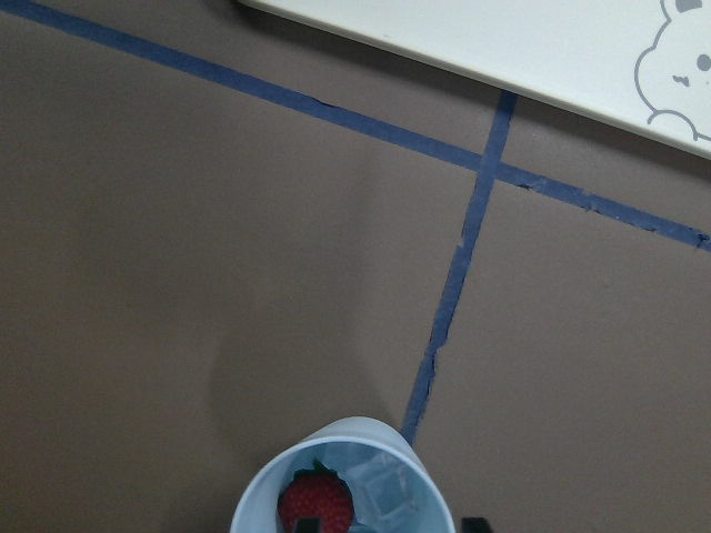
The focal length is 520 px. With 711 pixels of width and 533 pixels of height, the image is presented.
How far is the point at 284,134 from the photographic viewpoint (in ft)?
0.892

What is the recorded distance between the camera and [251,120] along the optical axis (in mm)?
271

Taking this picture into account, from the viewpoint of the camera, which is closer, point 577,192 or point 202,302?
point 202,302

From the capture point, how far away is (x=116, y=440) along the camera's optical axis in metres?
0.249

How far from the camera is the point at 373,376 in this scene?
0.263m

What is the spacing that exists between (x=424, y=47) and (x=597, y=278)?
0.156 m

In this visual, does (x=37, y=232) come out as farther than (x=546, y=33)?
No

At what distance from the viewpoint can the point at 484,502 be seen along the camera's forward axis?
10.30 inches

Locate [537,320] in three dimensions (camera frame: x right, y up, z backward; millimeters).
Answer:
(96, -27, -273)

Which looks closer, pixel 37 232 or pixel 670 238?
pixel 37 232

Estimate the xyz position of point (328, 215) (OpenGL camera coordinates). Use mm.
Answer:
(-14, 28, -269)

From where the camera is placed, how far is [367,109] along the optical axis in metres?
0.277

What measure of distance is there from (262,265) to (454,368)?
0.112m

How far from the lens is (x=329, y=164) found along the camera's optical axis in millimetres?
272

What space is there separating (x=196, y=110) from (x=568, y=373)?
9.40 inches

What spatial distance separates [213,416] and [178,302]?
59 mm

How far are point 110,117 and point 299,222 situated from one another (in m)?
0.111

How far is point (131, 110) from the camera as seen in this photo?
0.873ft

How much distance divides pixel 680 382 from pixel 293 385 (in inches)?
8.12

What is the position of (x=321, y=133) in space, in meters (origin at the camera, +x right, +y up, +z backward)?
(-0.018, 0.072, -0.274)

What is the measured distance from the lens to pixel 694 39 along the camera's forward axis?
0.298m
